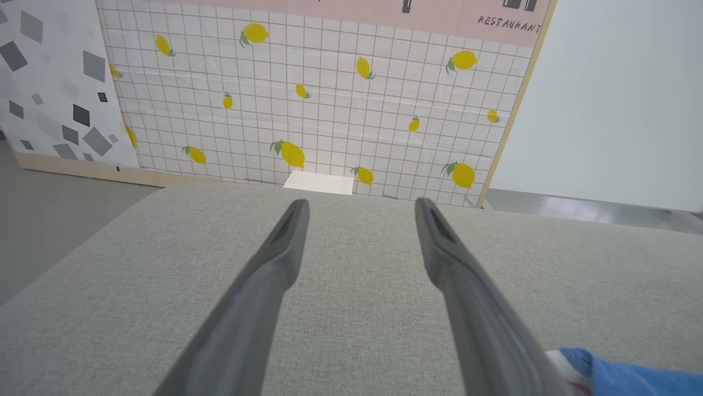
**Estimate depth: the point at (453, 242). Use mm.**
I'd say 82 mm.

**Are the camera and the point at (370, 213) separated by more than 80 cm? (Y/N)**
N.

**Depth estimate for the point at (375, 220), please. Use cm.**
The point at (375, 220) sits about 36.5 cm away.

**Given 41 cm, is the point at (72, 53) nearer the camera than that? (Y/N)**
N.

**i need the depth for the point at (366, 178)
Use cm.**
Close to 94.6 cm.

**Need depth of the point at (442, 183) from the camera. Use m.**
I'd estimate 0.937 m.

